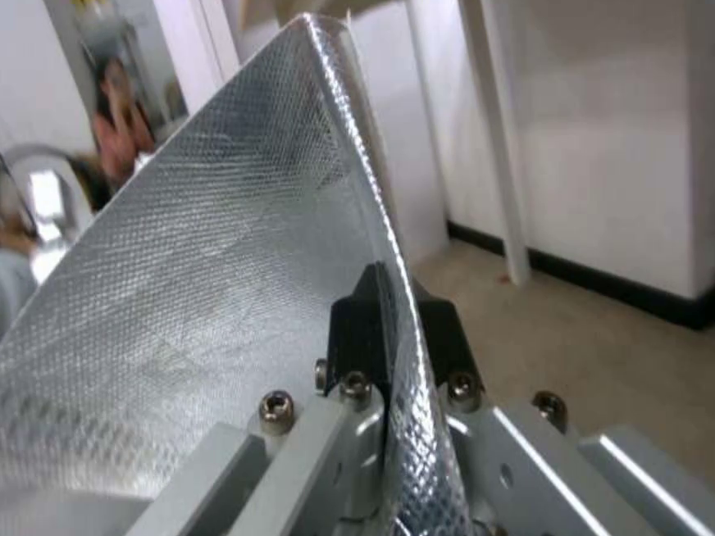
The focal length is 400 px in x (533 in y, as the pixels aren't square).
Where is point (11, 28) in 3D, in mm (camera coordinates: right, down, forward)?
(-2484, -1291, 2815)

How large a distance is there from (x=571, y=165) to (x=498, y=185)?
18.6cm

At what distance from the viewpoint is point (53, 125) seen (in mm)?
2966

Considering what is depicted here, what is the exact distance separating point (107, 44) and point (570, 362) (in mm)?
4314

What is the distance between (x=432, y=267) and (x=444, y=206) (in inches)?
9.10

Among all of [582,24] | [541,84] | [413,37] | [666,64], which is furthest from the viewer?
[413,37]

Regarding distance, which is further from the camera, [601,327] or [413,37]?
[413,37]

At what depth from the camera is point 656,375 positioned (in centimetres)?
75.6

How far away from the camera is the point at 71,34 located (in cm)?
327.1

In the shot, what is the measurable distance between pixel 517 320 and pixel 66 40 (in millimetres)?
3683

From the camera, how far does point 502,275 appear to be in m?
1.248

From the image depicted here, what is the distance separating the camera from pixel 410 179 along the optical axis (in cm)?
150.5

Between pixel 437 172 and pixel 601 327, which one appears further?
pixel 437 172

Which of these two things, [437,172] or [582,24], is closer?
[582,24]

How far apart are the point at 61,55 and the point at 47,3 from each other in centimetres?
28.5

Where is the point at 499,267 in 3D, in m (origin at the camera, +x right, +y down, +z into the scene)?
(0.459, 0.000, 1.291)

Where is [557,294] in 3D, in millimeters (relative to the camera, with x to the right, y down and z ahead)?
(536, 54, 1067)

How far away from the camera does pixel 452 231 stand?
1.614m

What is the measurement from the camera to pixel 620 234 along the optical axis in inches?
35.68

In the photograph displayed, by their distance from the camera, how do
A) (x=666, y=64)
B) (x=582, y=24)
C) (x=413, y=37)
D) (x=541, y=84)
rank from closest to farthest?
(x=666, y=64) → (x=582, y=24) → (x=541, y=84) → (x=413, y=37)

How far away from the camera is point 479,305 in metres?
1.165

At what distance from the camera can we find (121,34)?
12.304 feet

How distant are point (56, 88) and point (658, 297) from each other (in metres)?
3.736
